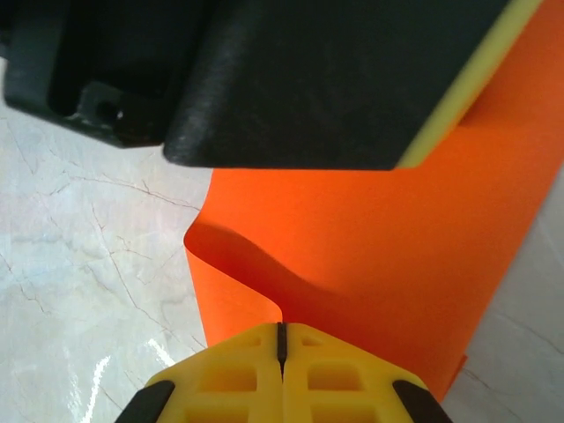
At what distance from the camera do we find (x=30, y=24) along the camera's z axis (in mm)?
40

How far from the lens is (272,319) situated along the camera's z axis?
0.11m

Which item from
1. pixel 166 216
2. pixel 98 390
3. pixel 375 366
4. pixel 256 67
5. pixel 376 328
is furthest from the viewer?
pixel 98 390

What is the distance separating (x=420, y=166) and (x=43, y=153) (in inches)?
8.42

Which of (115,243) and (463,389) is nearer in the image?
(463,389)

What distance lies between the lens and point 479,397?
82 mm

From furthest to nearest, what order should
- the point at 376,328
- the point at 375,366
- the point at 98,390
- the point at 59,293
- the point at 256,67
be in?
the point at 59,293
the point at 98,390
the point at 376,328
the point at 375,366
the point at 256,67

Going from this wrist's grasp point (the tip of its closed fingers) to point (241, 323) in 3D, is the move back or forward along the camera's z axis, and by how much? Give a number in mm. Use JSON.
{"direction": "forward", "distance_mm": 24}

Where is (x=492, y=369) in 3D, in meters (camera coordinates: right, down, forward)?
(0.050, 0.037, 0.081)

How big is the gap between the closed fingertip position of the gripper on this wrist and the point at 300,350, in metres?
0.02

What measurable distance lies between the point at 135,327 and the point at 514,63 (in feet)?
0.54

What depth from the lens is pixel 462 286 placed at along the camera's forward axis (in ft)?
0.28

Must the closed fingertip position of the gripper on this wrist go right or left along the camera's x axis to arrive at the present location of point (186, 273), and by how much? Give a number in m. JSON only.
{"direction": "left", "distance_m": 0.038}

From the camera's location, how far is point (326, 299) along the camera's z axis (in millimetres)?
104

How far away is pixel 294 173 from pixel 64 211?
0.484ft

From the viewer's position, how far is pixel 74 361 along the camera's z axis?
0.590ft

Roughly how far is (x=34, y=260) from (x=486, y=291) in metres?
0.23

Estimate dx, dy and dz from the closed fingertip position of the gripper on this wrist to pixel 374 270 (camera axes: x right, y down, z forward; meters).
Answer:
(0.025, -0.019, 0.003)

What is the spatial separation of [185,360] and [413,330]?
58 millimetres

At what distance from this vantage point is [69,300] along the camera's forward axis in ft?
0.61

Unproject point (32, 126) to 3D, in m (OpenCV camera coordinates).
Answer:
(-0.154, -0.054, 0.215)

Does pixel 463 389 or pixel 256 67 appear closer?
pixel 256 67

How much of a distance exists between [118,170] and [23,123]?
11.4 cm

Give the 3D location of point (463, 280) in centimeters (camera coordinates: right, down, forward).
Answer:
(4.5, 1.7, 8.4)

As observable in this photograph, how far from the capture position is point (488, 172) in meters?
0.08

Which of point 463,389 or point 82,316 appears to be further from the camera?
point 82,316

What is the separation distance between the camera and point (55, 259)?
19.5 cm
